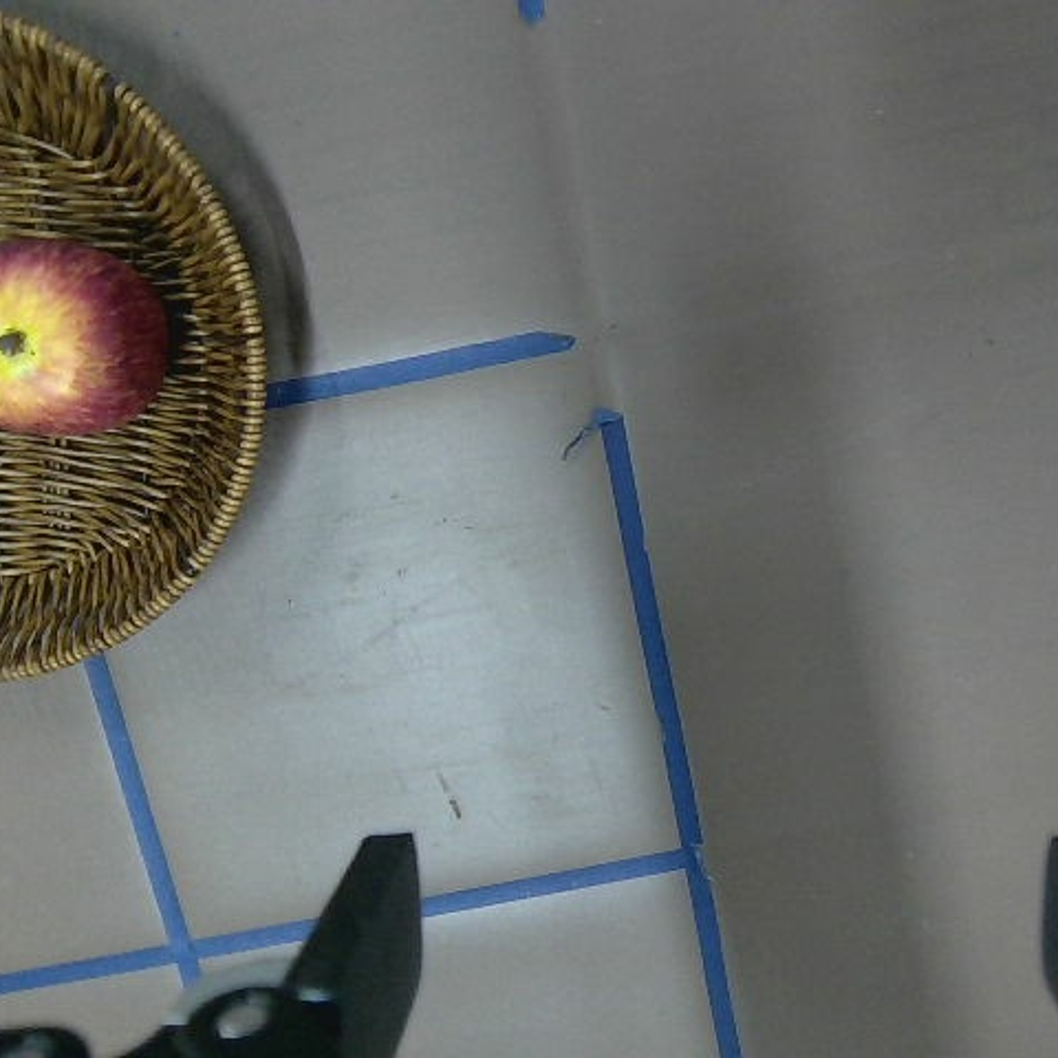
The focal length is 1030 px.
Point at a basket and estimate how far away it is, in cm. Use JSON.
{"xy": [54, 541], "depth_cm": 41.7}
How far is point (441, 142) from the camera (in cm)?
39.7
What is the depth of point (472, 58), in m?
0.391
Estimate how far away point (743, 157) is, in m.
0.401
